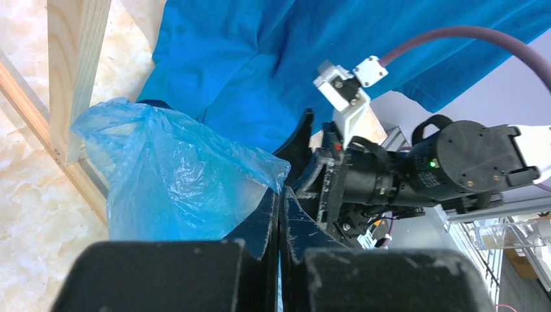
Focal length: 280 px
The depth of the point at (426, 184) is 9.6 in.
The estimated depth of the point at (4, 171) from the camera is 10.4 in.
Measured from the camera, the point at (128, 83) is 14.4 in away.
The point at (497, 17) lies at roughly 13.2 in from the camera.
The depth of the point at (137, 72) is 14.9 in.
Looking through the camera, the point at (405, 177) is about 10.4 in away.
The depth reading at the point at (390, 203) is 11.2 in.
